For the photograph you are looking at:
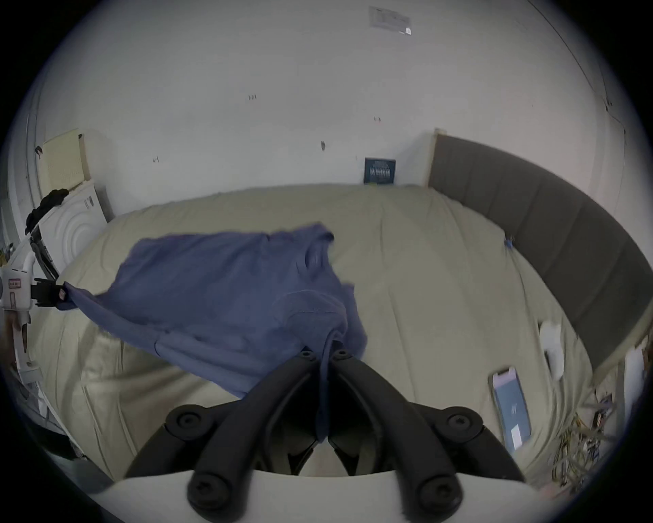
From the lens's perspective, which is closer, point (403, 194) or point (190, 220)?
point (190, 220)

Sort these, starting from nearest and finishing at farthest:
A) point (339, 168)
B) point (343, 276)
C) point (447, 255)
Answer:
point (343, 276) < point (447, 255) < point (339, 168)

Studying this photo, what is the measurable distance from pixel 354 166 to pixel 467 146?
56.0 cm

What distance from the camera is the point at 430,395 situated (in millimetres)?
194

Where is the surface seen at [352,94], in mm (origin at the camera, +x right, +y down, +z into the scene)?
(124, -794, 686)

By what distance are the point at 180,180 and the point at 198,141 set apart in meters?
0.25

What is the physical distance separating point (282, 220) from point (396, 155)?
75.3 centimetres

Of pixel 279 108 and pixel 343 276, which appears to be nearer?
pixel 343 276

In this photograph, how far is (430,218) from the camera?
0.56m

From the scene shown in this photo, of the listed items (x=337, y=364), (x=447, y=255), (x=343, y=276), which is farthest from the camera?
(x=447, y=255)

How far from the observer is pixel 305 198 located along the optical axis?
0.70m

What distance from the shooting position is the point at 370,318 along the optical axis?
0.973 ft

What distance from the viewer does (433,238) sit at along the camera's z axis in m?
0.47

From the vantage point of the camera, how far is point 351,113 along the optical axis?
0.75 meters

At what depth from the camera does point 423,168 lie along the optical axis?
93.1 centimetres

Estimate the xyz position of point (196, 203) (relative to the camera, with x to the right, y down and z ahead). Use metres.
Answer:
(-0.597, -0.266, 0.729)

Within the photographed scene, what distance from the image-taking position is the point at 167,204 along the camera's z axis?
783 millimetres

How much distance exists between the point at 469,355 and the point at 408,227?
14.73 inches

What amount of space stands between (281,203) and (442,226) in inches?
21.55

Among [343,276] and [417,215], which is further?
[417,215]

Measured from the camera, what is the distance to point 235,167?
33.23 inches

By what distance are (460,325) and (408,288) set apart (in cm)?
12.0

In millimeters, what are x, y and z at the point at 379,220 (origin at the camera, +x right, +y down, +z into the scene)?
(152, -119, 542)
